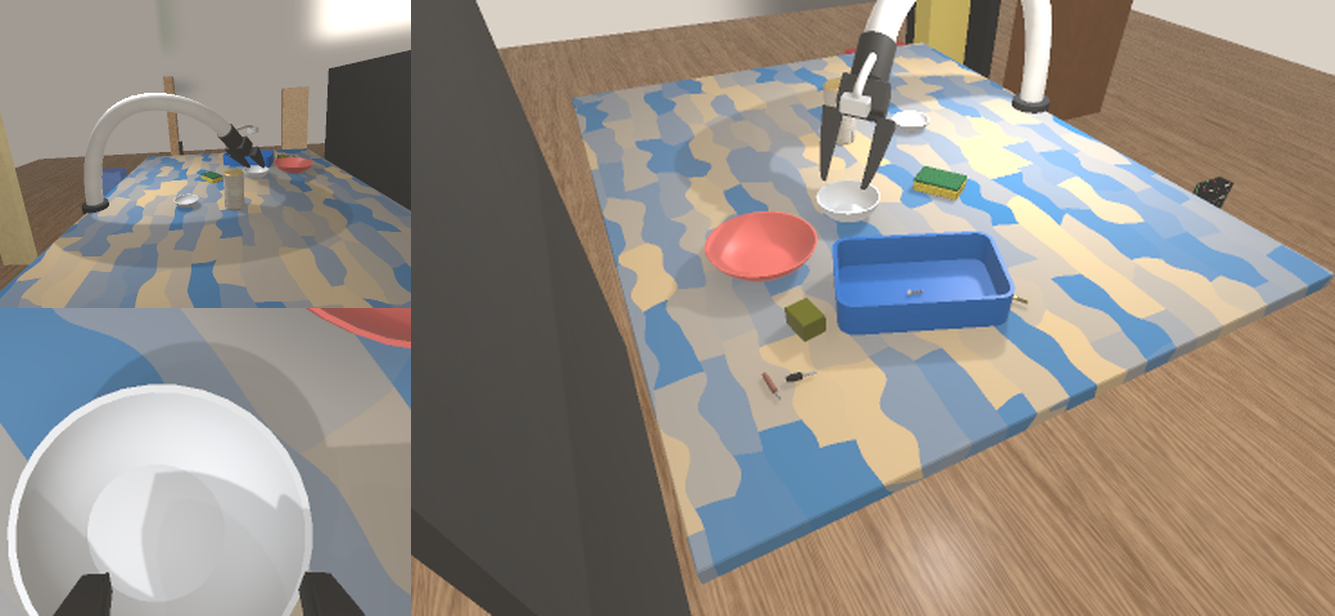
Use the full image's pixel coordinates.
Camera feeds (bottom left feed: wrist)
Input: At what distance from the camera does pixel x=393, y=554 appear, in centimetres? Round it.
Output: Depth: 21 centimetres.
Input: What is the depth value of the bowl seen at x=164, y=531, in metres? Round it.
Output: Looks like 0.19 metres.
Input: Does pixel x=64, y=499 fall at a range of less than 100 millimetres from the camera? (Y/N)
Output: N
